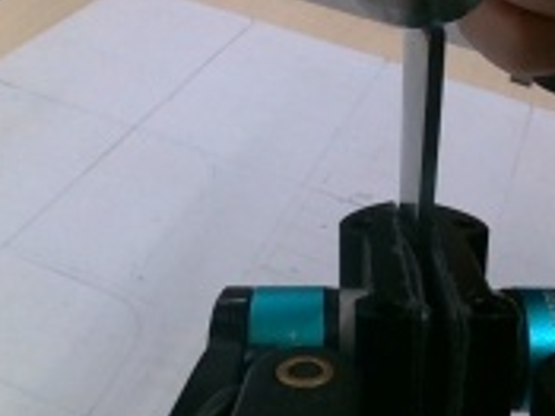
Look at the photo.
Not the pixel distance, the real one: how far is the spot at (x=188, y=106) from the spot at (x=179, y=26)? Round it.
about 0.12 meters
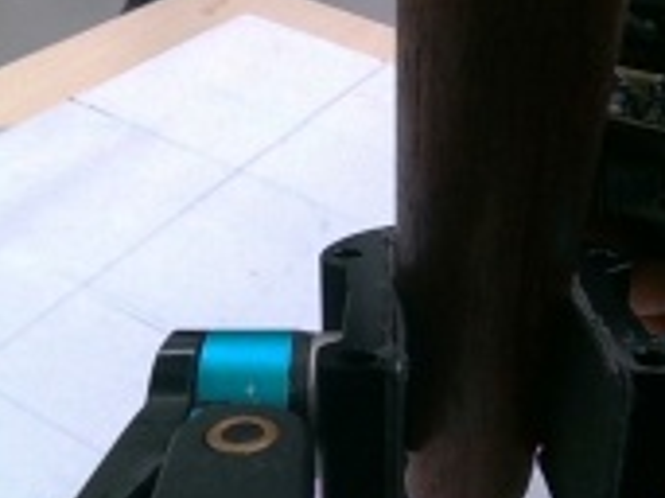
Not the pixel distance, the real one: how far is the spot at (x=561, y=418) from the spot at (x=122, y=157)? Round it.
about 0.45 meters
